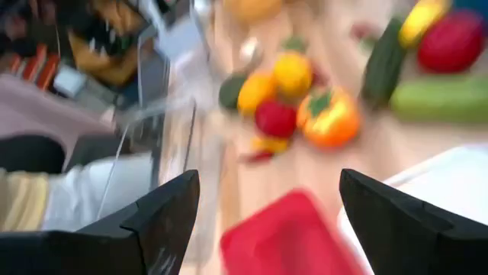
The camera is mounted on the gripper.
- Along the direction of approach, how far does the green vegetable at (447, 98) lie ahead of the tips?
- 167 mm
- Which way, up or down in the wrist camera picture, should the jaws move so they point straight at the yellow pepper at (424, 20)?
- Up
- In this picture, the yellow pepper at (424, 20) is left of the gripper or right?
- Right
- alignment move for the green vegetable at (447, 98)?
- Right by 203 mm, then up by 4 mm
- Does the TCP fall short of the yellow pepper at (424, 20) after 200 mm along its heading?
- Yes
- After a 100 mm push forward along its pointing axis, is the end effector still shy of the red tomato-like fruit at (275, 115)?
- Yes
- Before grasping the red tomato-like fruit at (275, 115), should you move the gripper right?
- Yes
